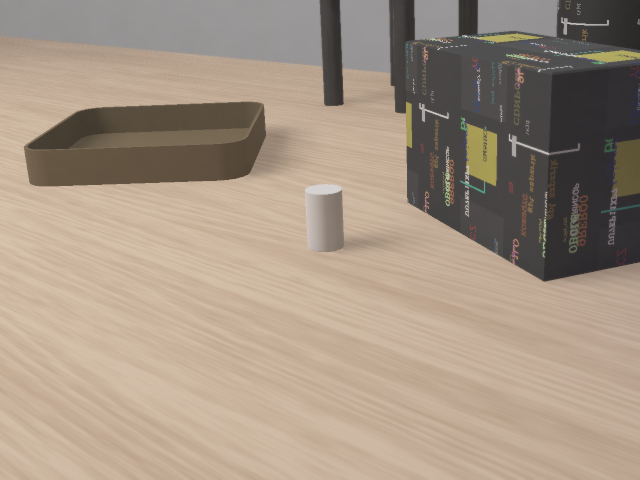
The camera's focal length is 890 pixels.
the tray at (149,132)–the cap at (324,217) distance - 297 mm
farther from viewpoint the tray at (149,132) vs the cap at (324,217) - the tray
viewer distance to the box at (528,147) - 355 mm
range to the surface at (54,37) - 3116 mm
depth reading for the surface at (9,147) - 647 mm
